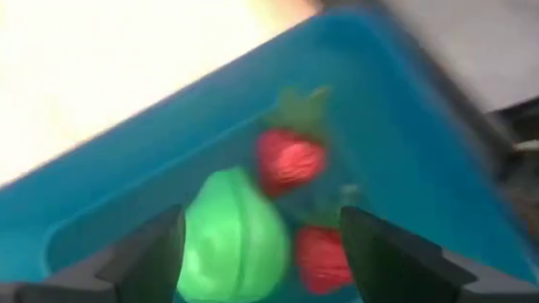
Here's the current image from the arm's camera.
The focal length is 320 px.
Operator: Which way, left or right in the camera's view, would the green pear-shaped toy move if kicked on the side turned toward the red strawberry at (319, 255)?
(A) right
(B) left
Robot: (B)
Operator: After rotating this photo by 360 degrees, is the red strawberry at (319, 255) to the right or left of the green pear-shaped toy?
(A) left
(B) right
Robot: (B)
